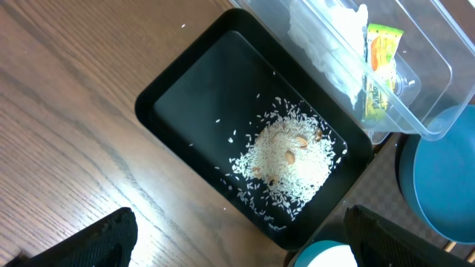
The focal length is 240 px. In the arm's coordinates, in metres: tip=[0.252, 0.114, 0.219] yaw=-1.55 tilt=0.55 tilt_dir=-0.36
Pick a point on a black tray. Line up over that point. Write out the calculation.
Black tray: at (234, 66)
Going straight down, the gripper lands at: (199, 167)
Gap right in the picture ≈ 0.045 m
Gap up in the picture ≈ 0.139 m
Picture right, in the arm's axes = (cos(yaw), sin(yaw)) = (cos(-1.55), sin(-1.55)) = (0.021, -1.000)
Picture up, in the arm's axes = (-sin(yaw), cos(yaw)) = (1.000, 0.021)
Move = gap right × picture right + gap up × picture up = 0.045 × (0.021, -1.000) + 0.139 × (1.000, 0.021) = (0.140, -0.042) m
New position = tip + move = (0.252, 0.114) + (0.140, -0.042) = (0.392, 0.072) m
Distance to move = √(0.140² + (-0.042)²) = 0.146 m
Already lined up (within 0.02 m)? 0.146 ≥ 0.02, so no
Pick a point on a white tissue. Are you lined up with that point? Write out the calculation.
White tissue: at (335, 62)
Going straight down, the gripper lands at: (199, 167)
Gap right in the picture ≈ 0.168 m
Gap up in the picture ≈ 0.140 m
Picture right, in the arm's axes = (cos(yaw), sin(yaw)) = (cos(-1.55), sin(-1.55)) = (0.021, -1.000)
Picture up, in the arm's axes = (-sin(yaw), cos(yaw)) = (1.000, 0.021)
Move = gap right × picture right + gap up × picture up = 0.168 × (0.021, -1.000) + 0.140 × (1.000, 0.021) = (0.144, -0.165) m
New position = tip + move = (0.252, 0.114) + (0.144, -0.165) = (0.396, -0.051) m
Distance to move = √(0.144² + (-0.165)²) = 0.219 m
Lined up (within 0.02 m)? 0.219 ≥ 0.02, so no
